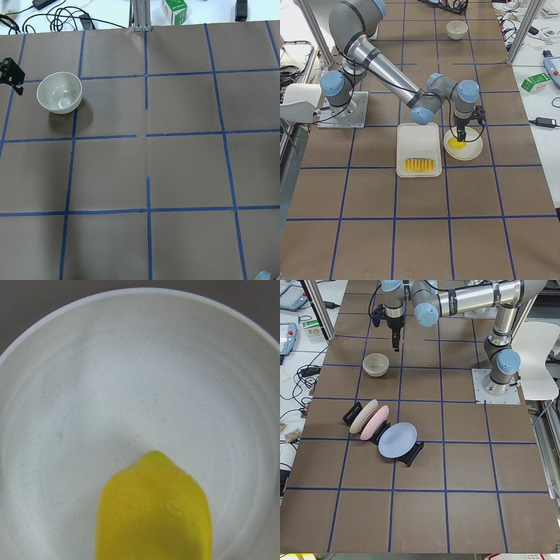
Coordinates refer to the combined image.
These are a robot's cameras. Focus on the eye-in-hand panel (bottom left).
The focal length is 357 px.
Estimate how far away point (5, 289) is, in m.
0.203
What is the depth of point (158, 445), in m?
0.209
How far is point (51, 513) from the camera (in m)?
0.213
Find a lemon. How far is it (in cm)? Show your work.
Position in the image: (153, 541)
Edge pixels: (95, 541), (211, 545)
Apparent size = sqrt((211 - 95)^2 + (545 - 541)^2) = 116 px
Physical size ≈ 5.6 cm
Distance from the camera = focal length * physical size / apparent size = 357 * 5.6 / 116 = 17.2 cm
